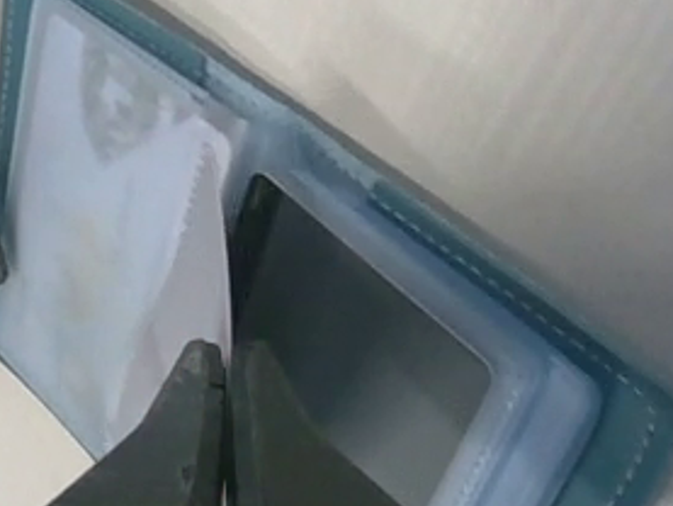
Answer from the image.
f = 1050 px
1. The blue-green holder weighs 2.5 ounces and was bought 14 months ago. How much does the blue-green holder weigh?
2.5 ounces
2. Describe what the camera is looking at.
A blue-green holder with clear pockets lies open on a pale surface. One pocket shows a pale paper or card with a faint printed picture, and the other holds something dark. The dark gripper fingers reach in from the bottom of the view.
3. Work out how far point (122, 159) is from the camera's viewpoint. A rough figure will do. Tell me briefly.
Around 8 in.
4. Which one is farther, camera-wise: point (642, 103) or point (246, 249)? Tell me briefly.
Farther: point (246, 249)
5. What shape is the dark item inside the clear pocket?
It looks like a rectangle with rounded corners.
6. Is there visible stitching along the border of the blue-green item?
Yes, there is.
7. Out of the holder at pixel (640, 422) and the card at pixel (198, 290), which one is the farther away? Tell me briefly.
The card is more distant.
